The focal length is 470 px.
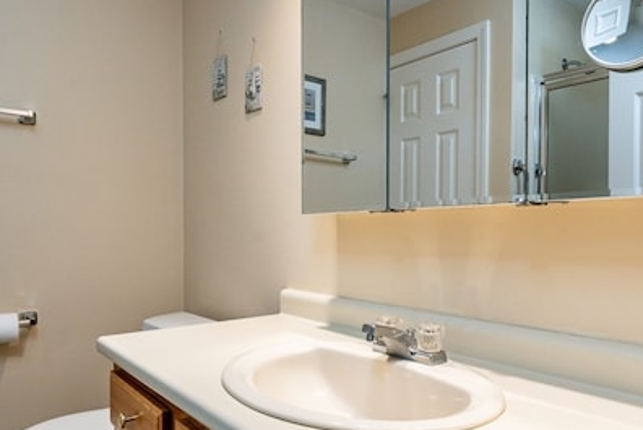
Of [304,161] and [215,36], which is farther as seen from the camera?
[215,36]

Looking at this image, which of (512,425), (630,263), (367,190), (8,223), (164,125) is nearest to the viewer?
(512,425)

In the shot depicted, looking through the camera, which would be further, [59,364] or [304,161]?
[59,364]

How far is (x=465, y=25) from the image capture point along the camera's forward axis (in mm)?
1025

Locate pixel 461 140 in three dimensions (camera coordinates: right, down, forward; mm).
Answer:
(295, -152, 1007)

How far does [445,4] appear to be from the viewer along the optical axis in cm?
107

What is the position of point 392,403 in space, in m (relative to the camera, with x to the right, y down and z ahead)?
(0.13, 0.36, 0.86)

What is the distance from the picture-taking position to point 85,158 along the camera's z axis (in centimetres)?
189

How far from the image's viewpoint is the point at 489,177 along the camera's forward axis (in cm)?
94

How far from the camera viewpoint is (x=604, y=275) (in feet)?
2.52

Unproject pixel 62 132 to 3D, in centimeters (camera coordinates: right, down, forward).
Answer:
(-99, -31, 185)

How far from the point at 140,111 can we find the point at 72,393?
1187 mm

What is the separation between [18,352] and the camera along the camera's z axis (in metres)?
1.70

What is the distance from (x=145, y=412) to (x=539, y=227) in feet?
2.73

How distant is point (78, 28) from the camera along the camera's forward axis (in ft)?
6.24

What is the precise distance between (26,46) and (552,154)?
5.97 ft

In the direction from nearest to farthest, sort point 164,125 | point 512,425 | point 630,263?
point 512,425 < point 630,263 < point 164,125

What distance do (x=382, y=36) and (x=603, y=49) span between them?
55 cm

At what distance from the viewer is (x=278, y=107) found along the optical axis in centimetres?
154

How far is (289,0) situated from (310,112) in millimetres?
386

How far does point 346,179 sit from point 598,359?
729 millimetres

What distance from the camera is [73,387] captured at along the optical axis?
1.81 metres

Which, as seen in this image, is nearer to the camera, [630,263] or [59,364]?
[630,263]
